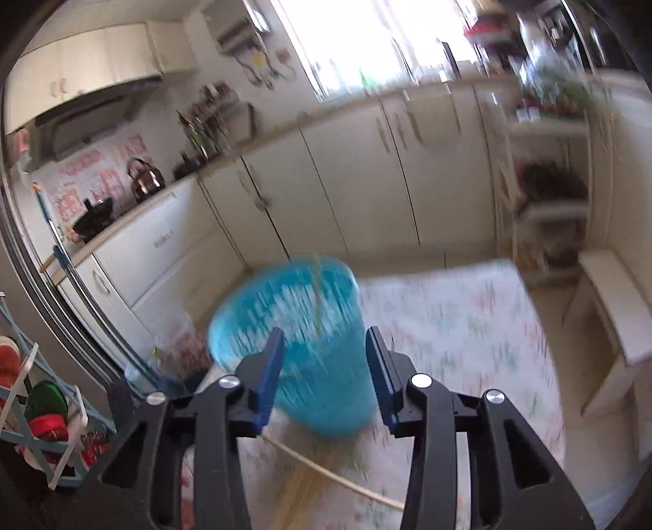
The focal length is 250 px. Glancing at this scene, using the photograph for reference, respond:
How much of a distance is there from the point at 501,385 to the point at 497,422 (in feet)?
0.75

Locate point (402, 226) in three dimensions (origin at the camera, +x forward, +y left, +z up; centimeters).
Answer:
(109.7, -34.6, 21.0)

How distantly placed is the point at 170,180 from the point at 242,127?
63.5 centimetres

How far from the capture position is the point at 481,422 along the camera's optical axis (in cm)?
5.8

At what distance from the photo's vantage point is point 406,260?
1.20m

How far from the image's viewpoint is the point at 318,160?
103.9cm

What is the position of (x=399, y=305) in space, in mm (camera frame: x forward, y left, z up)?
(382, -115, -53)

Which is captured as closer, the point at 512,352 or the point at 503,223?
the point at 512,352

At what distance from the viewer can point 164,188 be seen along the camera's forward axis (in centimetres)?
125.3

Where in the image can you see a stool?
(611, 306)

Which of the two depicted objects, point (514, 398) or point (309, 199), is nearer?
point (514, 398)

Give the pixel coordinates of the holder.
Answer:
(306, 347)

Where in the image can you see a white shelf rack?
(546, 184)

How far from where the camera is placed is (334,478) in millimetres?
198

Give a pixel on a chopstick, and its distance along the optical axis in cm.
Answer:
(318,294), 24.9 cm

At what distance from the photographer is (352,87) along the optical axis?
1225 mm

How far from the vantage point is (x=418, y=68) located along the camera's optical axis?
97.6 cm

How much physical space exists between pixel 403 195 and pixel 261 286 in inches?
35.81

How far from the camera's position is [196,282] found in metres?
1.28

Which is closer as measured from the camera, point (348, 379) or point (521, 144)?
point (348, 379)

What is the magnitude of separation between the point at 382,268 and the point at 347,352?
107.2 centimetres
